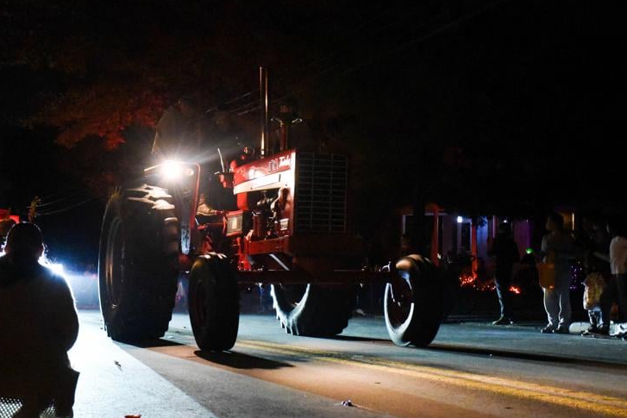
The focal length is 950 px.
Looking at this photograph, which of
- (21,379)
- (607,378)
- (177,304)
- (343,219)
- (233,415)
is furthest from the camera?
(177,304)

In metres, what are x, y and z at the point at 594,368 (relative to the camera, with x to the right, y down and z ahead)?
(2.91, 1.65, 9.79)

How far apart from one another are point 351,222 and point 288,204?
88 centimetres

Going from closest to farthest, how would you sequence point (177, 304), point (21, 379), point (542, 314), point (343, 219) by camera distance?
point (21, 379)
point (343, 219)
point (542, 314)
point (177, 304)

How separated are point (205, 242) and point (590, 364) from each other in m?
5.47

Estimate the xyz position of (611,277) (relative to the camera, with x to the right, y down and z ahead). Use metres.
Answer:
(4.62, 1.07, 14.70)

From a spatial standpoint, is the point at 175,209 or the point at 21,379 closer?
the point at 21,379

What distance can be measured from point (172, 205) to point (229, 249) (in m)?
1.04

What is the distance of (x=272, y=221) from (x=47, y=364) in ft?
24.4

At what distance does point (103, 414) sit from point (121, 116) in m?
22.4

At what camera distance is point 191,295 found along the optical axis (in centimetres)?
1113

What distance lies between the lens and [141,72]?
2670cm

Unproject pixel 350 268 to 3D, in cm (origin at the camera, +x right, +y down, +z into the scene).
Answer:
(47, 76, 1210)

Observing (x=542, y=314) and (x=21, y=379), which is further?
(x=542, y=314)

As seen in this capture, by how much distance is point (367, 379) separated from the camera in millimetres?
8725

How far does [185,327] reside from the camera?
53.5 feet

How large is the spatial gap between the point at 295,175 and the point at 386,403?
4.54 metres

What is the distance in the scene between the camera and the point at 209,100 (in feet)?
91.6

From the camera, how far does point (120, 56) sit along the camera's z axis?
26.0m

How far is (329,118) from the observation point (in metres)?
23.3

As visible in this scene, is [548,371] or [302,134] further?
[302,134]

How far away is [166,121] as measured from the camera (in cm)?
1326

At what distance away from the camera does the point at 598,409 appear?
714 centimetres
